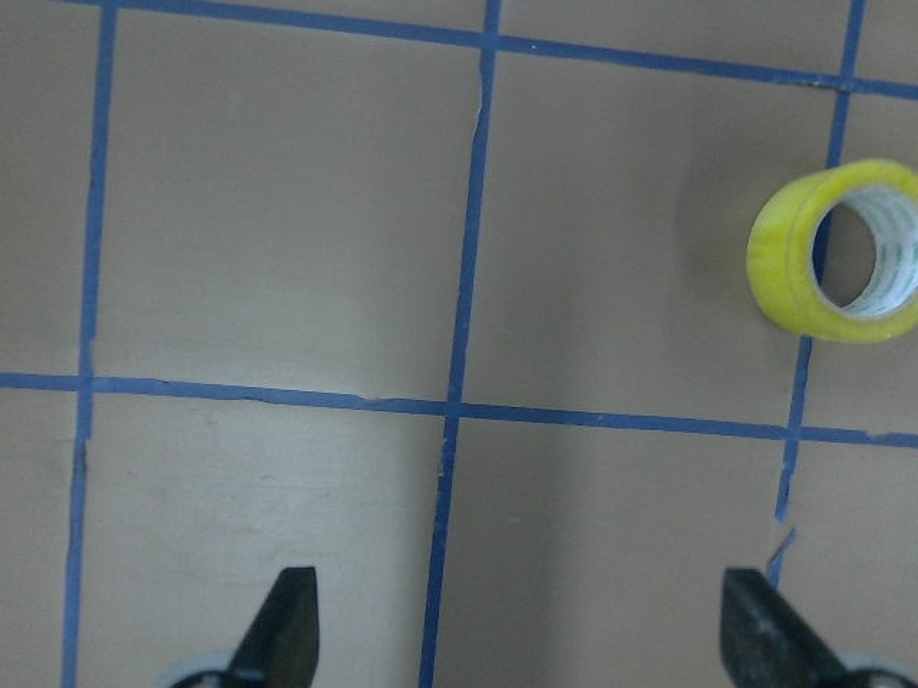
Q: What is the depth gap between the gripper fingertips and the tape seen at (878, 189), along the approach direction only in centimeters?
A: About 27.3 cm along the axis.
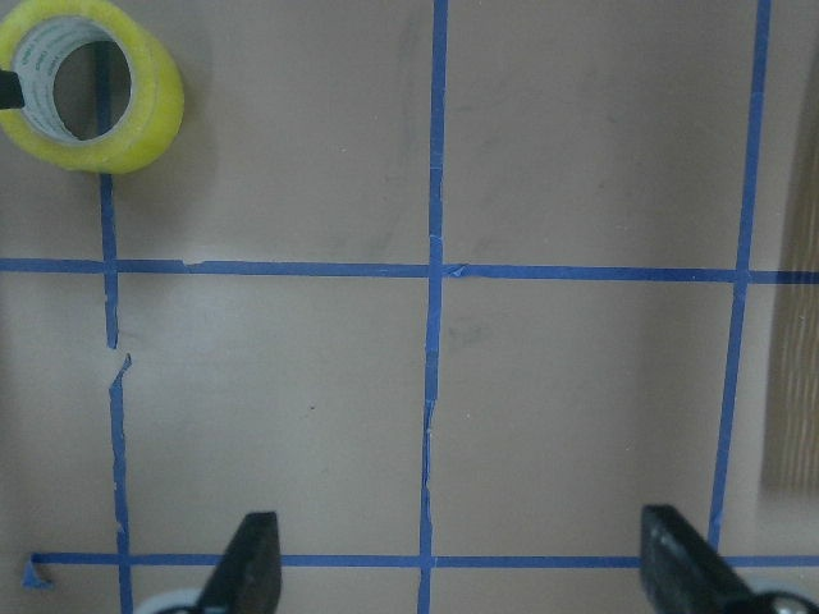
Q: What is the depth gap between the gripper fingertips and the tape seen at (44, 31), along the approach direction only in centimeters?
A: About 25.2 cm along the axis.
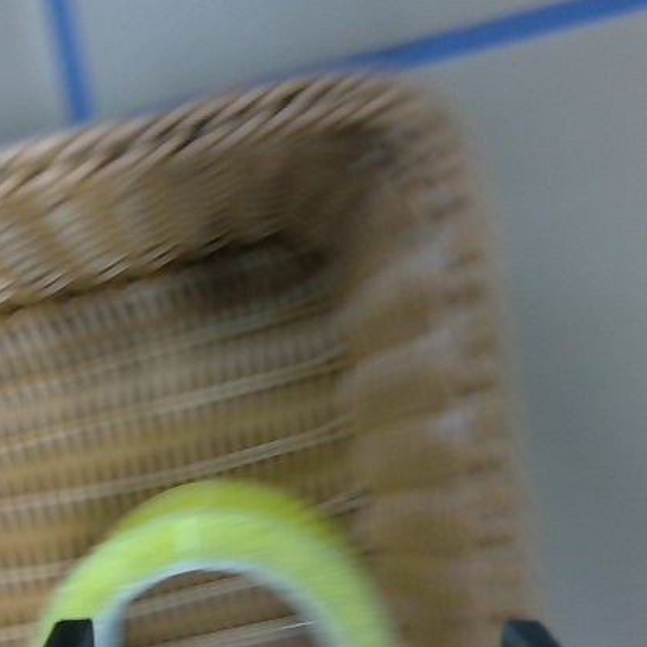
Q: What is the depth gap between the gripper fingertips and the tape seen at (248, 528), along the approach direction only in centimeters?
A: About 5.4 cm along the axis.
